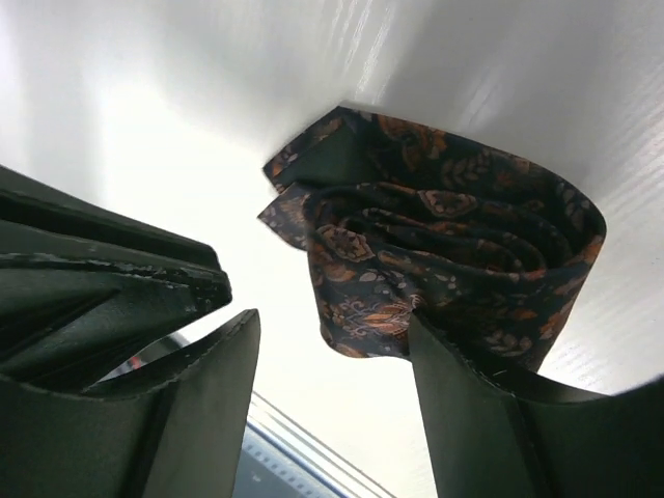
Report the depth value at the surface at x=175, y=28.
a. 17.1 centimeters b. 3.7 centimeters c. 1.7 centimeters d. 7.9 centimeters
a
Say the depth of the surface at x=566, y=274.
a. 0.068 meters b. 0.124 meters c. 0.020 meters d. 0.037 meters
b
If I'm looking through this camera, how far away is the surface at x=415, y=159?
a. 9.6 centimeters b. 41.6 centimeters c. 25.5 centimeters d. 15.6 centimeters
d
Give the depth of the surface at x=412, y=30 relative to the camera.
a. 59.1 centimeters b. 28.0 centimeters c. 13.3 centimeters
c
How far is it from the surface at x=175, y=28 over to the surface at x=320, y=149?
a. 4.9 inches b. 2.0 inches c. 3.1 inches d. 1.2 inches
c
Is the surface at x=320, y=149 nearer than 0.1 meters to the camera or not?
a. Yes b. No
b
